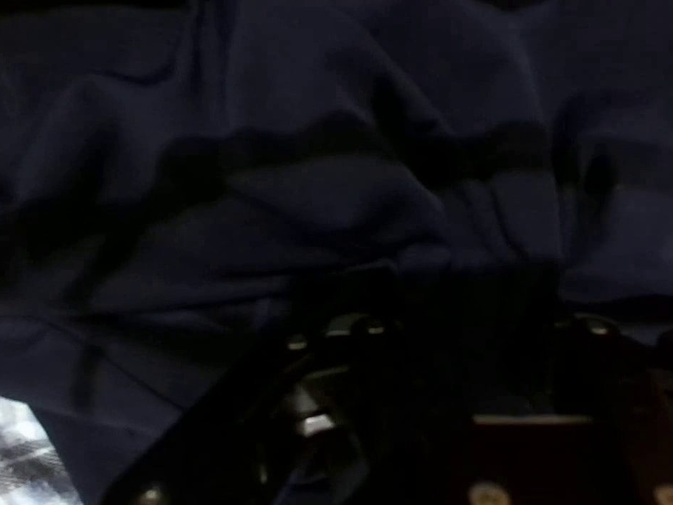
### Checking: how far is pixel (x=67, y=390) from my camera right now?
14.9 centimetres

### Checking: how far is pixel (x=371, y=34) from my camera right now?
13.9 centimetres

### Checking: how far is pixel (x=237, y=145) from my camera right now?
14.3 centimetres

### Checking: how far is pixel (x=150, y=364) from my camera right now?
14.5 centimetres

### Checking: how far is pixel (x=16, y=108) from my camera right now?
14.8 centimetres

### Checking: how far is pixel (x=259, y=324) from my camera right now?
14.6 centimetres

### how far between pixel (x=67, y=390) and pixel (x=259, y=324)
5.6 centimetres

